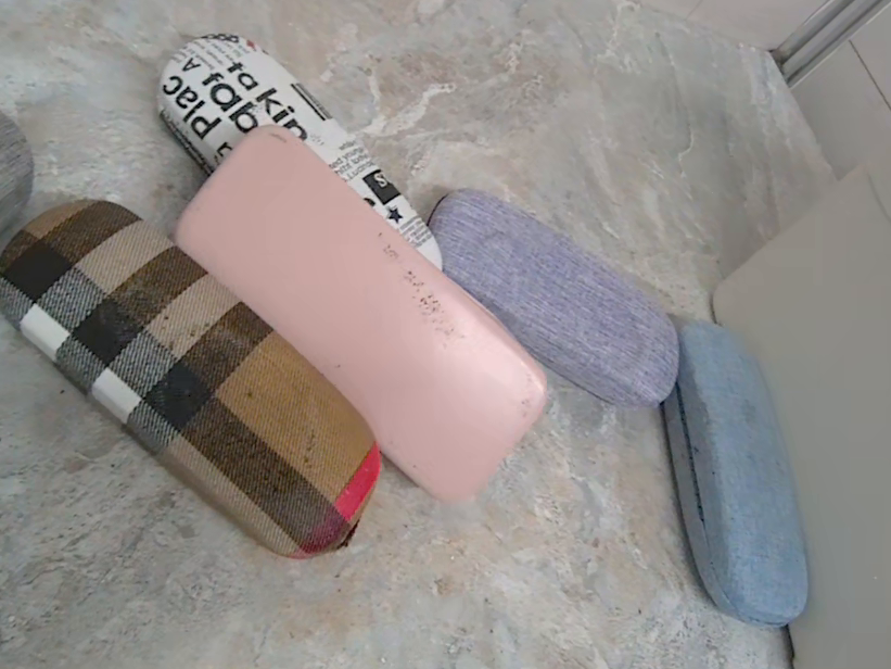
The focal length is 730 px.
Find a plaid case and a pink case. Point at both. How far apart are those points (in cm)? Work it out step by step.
Plaid case: at (112, 300), depth ≈ 25.9 cm
Pink case: at (278, 228), depth ≈ 29.6 cm
Offset in the image plane ≈ 5.9 cm
Depth offset = 29.6 − 25.9 = 3.7 cm
Total distance = √(offset in the image plane² + depth offset²) = √(5.9² + 3.7²) = 7.0 cm
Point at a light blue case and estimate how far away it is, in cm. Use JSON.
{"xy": [734, 481], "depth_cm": 37.1}
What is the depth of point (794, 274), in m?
0.432
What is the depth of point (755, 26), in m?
0.738
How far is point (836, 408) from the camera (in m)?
0.388
